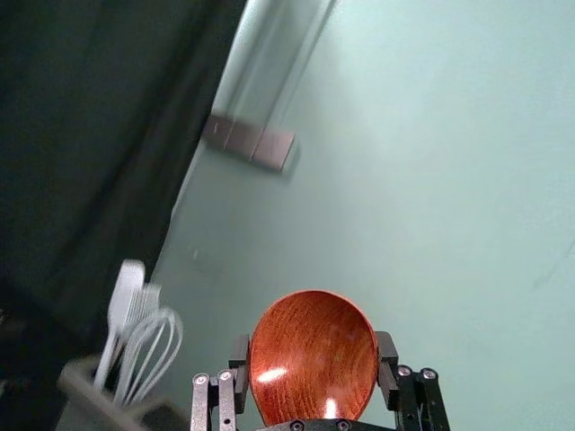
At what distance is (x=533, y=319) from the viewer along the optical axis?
667 millimetres

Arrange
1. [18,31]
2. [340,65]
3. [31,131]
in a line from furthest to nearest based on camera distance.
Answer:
[340,65], [31,131], [18,31]

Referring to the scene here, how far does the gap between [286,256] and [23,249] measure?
22.99 inches

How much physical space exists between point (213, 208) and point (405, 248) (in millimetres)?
497

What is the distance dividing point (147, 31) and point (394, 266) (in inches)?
29.60

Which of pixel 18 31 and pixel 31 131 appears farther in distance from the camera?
pixel 31 131

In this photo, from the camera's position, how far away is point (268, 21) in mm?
933

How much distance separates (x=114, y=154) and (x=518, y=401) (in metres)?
0.997

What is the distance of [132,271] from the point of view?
350 millimetres

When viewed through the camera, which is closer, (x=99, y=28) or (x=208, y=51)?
(x=99, y=28)

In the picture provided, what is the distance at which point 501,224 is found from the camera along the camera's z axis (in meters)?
0.703

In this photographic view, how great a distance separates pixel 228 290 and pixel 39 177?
49.1cm

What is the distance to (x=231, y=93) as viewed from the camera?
95.7 cm

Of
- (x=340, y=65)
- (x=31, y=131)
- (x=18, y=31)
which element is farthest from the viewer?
(x=340, y=65)

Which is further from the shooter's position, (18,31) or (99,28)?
(99,28)

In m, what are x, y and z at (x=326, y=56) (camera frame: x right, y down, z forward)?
(0.098, -0.397, 0.871)

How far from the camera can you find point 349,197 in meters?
0.819

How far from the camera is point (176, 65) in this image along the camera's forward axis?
85.5 cm

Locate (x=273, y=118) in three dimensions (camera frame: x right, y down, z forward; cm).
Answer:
(-3.4, -24.7, 89.7)

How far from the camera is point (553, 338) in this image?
65.2cm

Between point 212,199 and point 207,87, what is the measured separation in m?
0.293

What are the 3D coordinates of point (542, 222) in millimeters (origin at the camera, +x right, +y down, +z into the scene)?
(494, 11, 678)

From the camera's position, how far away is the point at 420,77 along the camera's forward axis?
2.579ft
